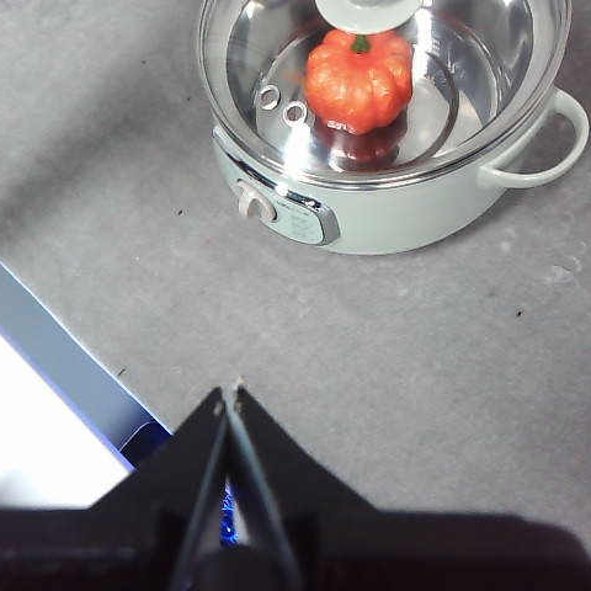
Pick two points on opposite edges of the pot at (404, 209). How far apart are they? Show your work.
True size ≈ 23.8 cm
Opposite edges: (213, 128), (589, 128)
Size in pixels = 589 − 213 = 376 px
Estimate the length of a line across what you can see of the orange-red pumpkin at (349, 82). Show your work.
True size ≈ 7.7 cm
Opposite edges: (304, 81), (411, 84)
Size in pixels = √((411 − 304)² + (84 − 81)²) = 107 px
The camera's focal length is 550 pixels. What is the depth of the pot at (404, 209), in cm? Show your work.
Distance = focal length × true size / size in pixels = 550 × 23.8 / 376 = 34.8 cm
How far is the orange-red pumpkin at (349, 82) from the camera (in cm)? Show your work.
Distance = focal length × true size / size in pixels = 550 × 7.7 / 107 = 39.6 cm
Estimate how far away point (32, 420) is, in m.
0.512
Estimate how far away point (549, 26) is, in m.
0.342
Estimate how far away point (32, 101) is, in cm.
60.8
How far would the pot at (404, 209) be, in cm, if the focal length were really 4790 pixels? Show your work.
Distance = focal length × true size / size in pixels = 4790 × 23.8 / 376 = 303.2 cm
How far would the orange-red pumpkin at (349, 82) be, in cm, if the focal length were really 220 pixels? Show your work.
Distance = focal length × true size / size in pixels = 220 × 7.7 / 107 = 15.8 cm
